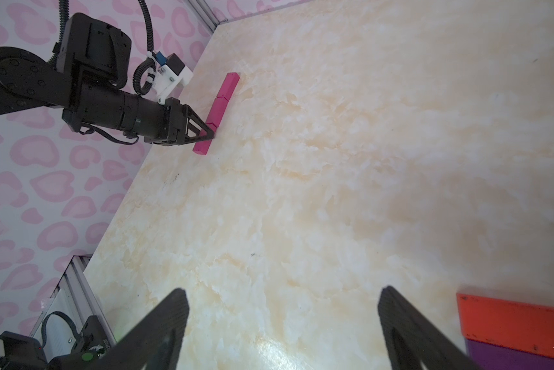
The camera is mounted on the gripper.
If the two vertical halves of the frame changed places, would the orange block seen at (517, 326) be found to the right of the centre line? no
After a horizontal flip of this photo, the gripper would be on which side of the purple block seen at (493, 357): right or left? right
